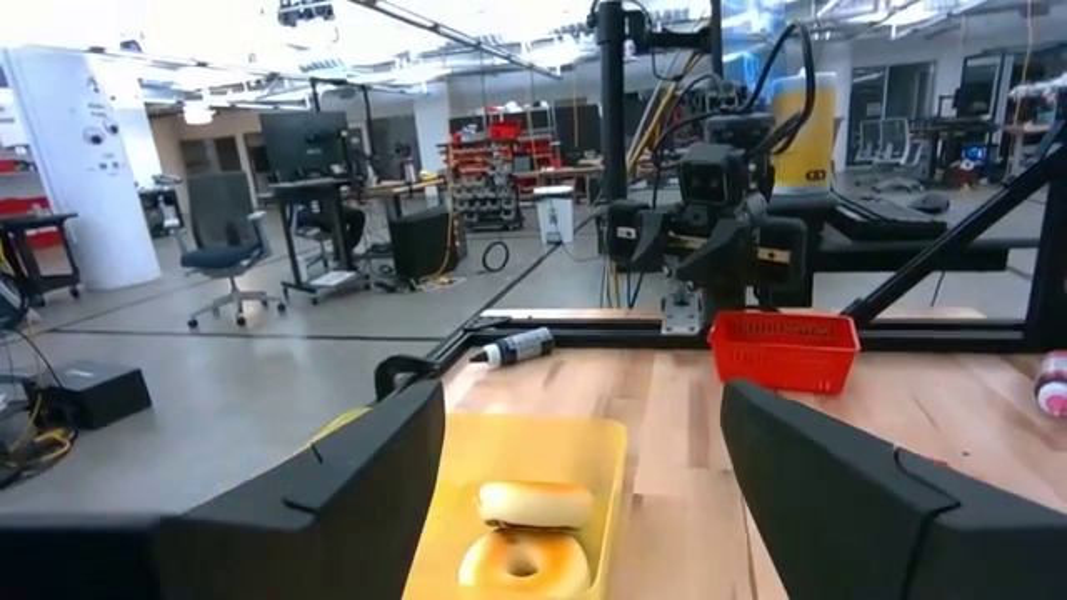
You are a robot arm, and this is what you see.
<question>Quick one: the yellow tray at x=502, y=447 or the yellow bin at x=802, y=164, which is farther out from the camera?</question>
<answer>The yellow bin is the farther one.</answer>
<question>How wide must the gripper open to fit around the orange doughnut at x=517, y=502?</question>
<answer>Looks like 2.8 cm.</answer>
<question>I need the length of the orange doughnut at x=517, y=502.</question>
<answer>It measures roughly 7.7 cm.</answer>
